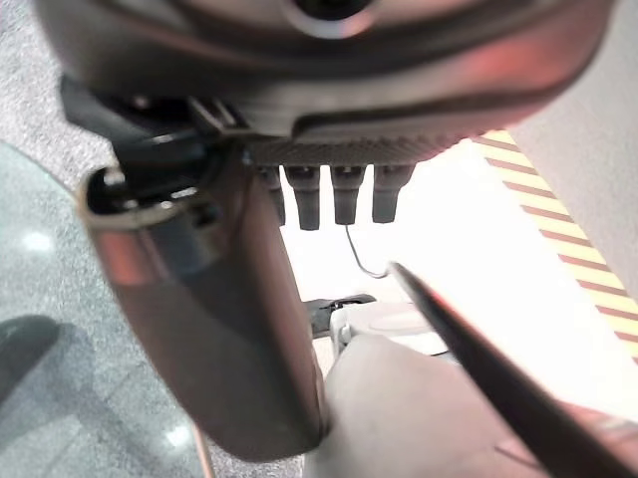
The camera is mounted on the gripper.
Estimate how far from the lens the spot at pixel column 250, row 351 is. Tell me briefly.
Along the camera's viewing axis, the spot at pixel column 250, row 351 is 7.9 centimeters out.
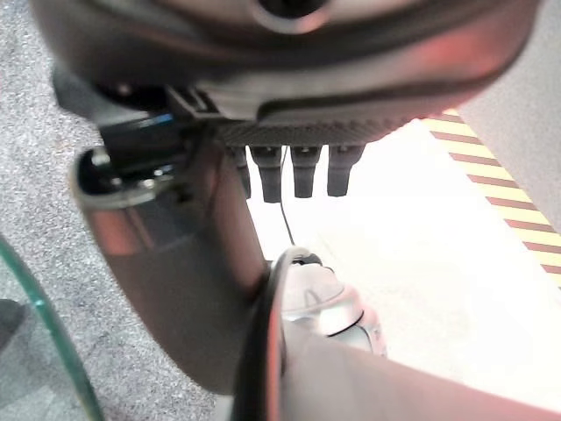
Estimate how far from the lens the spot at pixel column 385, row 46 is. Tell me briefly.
Along the camera's viewing axis, the spot at pixel column 385, row 46 is 4.3 centimeters out.
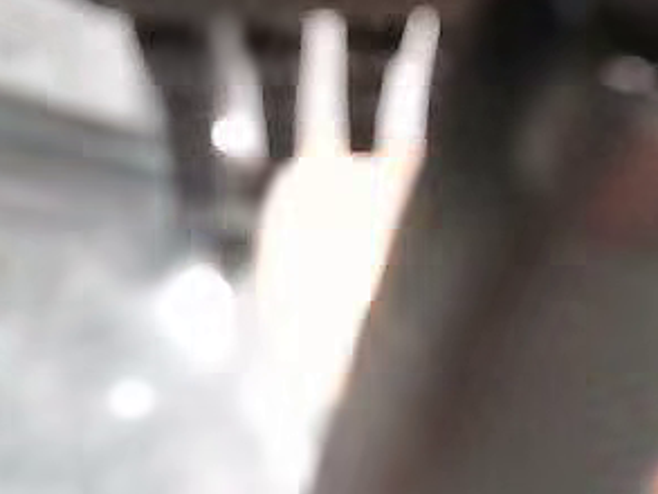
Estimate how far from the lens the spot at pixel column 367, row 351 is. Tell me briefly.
Along the camera's viewing axis, the spot at pixel column 367, row 351 is 8.2 centimeters out.
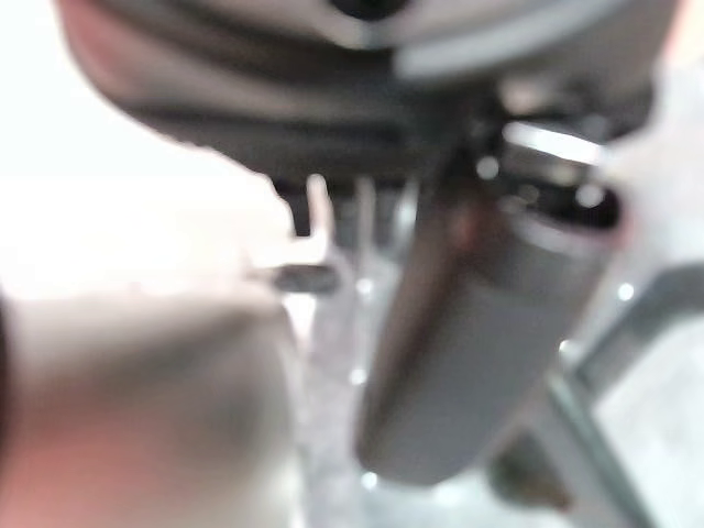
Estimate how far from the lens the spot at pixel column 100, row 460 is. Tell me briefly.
Along the camera's viewing axis, the spot at pixel column 100, row 460 is 9.6 centimeters out.
